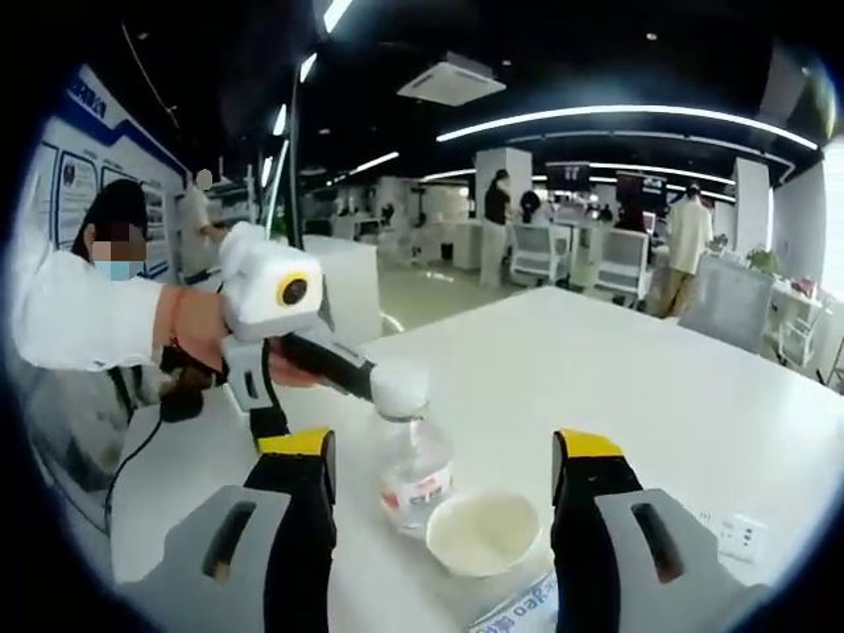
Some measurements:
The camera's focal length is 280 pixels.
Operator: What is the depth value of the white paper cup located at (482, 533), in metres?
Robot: Approximately 0.140 metres.
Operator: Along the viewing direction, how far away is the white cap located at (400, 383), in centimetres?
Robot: Approximately 14.1 centimetres.
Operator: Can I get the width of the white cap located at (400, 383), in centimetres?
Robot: Approximately 3.0 centimetres.
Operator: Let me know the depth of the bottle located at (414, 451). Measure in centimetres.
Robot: Approximately 14.8 centimetres.
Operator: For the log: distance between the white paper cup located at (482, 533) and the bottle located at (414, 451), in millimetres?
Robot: Approximately 80 millimetres.
